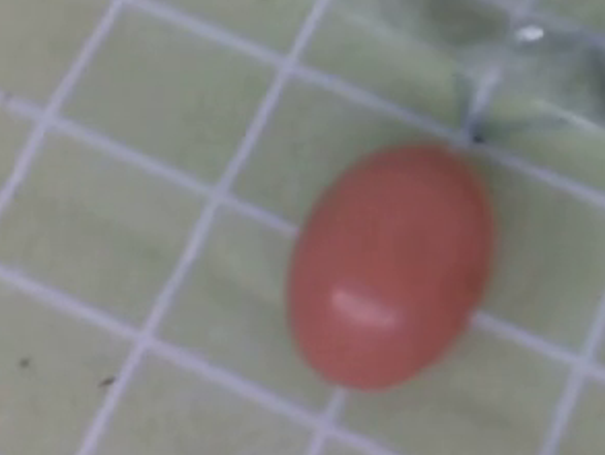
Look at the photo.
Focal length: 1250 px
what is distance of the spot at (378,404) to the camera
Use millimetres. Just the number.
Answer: 292
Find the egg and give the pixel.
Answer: (389,265)
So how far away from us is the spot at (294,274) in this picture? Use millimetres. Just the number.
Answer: 271
